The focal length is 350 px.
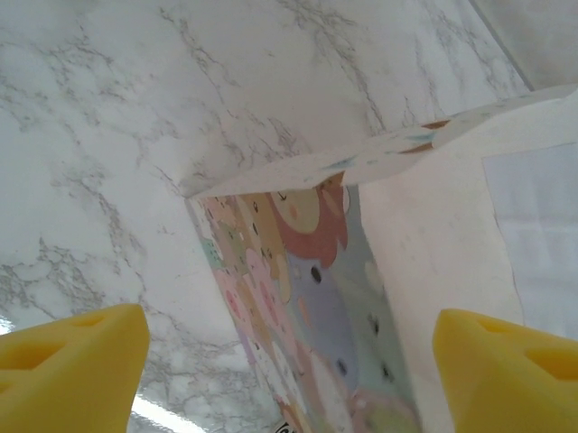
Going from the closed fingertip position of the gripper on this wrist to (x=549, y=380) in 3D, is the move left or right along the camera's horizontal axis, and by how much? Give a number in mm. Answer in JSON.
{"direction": "right", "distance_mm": 43}

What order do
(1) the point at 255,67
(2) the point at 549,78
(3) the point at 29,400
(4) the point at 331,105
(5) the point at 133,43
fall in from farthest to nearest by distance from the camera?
(2) the point at 549,78, (4) the point at 331,105, (1) the point at 255,67, (5) the point at 133,43, (3) the point at 29,400

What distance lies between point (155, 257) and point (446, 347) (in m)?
0.28

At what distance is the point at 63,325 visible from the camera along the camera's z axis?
7.7 cm

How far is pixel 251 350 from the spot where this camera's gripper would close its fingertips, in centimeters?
25.3

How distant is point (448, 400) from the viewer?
8.7 centimetres

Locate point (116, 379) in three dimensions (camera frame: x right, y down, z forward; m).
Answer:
(-0.039, 0.038, 0.080)

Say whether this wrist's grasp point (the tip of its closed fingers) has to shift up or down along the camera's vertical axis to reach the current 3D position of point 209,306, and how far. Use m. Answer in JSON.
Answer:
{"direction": "down", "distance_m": 0.059}

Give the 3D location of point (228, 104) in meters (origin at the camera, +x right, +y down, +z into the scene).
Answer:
(-0.058, -0.110, 0.348)

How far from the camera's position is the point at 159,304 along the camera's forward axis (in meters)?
0.32

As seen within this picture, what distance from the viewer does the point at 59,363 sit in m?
0.06

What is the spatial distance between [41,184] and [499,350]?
0.33 m

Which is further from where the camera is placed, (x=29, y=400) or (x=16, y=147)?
(x=16, y=147)

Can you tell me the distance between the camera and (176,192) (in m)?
0.33

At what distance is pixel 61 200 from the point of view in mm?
292

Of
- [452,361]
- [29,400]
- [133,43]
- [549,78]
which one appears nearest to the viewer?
[29,400]

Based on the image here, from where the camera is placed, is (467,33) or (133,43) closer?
(133,43)

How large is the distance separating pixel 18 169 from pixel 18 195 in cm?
2.1

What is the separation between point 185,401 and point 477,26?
59.0cm

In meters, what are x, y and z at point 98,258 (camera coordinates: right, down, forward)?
(-0.164, 0.037, 0.304)

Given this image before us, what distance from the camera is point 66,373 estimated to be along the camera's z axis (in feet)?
0.21

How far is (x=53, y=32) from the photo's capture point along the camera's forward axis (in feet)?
0.95

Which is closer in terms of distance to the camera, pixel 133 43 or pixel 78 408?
pixel 78 408

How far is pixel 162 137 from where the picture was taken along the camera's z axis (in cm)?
32.3

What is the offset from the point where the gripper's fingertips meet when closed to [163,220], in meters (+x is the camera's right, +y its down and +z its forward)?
(-0.115, -0.025, 0.229)

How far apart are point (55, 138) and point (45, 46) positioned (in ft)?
0.25

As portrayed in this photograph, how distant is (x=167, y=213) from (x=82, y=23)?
0.576 feet
